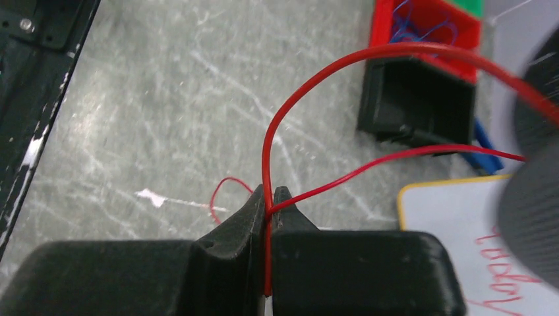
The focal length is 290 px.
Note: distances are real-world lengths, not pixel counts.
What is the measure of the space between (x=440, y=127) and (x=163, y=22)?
0.47m

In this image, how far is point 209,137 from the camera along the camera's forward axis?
381 millimetres

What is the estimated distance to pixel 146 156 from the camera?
351 mm

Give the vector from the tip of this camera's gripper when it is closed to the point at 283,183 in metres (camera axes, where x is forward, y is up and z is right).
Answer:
(0.261, -0.019, 0.004)

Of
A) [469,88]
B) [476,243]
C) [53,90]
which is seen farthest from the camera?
[469,88]

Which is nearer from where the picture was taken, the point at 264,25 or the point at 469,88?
the point at 264,25

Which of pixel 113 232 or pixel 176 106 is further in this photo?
pixel 176 106

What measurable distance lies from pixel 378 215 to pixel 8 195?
473 mm

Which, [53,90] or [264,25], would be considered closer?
[53,90]

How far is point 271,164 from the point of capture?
0.41 m

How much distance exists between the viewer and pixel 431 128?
52.2cm

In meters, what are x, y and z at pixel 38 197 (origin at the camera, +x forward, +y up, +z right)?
(0.308, -0.045, -0.268)

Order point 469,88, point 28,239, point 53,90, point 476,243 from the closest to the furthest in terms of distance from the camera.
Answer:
point 28,239 → point 53,90 → point 476,243 → point 469,88

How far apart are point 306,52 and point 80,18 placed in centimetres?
30.2

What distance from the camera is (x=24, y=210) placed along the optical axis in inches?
11.90

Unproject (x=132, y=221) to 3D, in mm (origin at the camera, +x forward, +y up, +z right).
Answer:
(337, -77, -180)

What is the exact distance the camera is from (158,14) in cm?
37.7

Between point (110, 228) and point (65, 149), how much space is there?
4.07 inches

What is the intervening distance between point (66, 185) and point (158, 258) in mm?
368

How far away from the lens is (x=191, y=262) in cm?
3.4

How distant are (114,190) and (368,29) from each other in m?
0.47

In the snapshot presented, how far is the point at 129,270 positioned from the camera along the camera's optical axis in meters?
0.03

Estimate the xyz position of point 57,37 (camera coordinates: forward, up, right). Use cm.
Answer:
(32.6, 13.7, -26.2)

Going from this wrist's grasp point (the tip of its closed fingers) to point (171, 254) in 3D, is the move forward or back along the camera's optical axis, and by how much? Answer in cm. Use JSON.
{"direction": "back", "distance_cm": 11.7}

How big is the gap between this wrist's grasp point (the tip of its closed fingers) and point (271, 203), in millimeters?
35

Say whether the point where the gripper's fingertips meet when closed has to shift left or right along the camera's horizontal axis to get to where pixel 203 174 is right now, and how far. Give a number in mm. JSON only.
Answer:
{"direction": "left", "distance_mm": 100}

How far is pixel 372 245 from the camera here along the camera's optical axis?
33 millimetres
